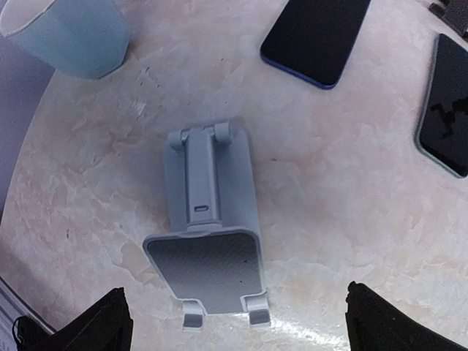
With the teal mug as the reference, is the pale grey phone stand near (210, 263) to its left or right in the image?
right
Based on this camera view, which vertical direction (down or up) increases the gripper's clearance from the teal mug?
down
